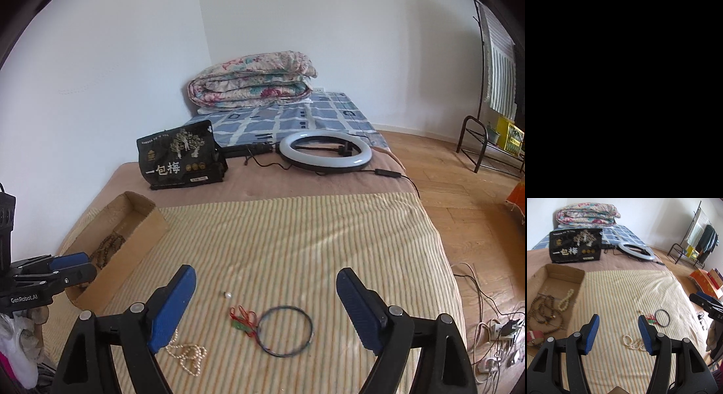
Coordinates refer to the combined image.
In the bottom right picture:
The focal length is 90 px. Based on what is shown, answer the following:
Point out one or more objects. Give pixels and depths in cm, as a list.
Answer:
- cardboard box (546, 282): 23.5 cm

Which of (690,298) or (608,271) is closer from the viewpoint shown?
(690,298)

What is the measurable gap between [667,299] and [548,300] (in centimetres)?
43.9

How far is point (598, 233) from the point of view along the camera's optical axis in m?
0.312

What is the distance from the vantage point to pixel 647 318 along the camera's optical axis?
28.5 cm

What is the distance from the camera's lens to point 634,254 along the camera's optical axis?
0.470 m

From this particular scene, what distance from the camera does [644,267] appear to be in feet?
1.569

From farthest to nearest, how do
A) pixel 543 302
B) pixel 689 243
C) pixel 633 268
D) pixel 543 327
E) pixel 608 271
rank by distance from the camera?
pixel 689 243 → pixel 633 268 → pixel 608 271 → pixel 543 302 → pixel 543 327

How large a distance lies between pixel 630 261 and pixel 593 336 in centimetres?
45.1

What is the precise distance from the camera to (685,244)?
157.9cm

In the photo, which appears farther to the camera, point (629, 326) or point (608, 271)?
point (608, 271)

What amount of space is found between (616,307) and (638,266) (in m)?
0.277

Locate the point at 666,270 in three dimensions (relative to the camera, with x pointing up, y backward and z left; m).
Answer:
(0.153, -0.525, -0.261)

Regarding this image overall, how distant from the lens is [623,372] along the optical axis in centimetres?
17.3

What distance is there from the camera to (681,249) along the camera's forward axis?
1.661m

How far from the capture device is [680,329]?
0.980 feet

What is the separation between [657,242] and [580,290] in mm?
2068

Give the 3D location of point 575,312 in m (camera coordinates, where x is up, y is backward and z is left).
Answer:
(-0.041, -0.193, 0.116)
